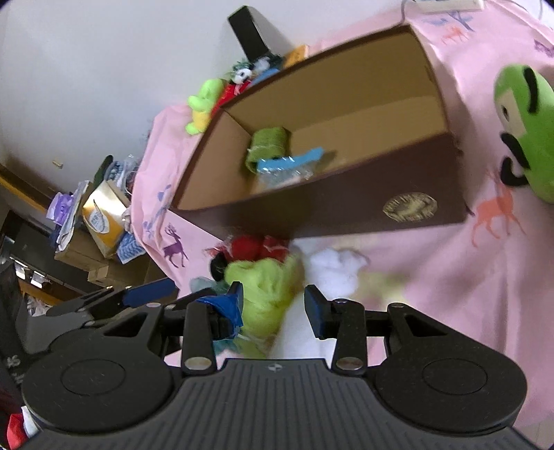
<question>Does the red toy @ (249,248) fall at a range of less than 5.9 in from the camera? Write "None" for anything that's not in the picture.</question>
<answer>No</answer>
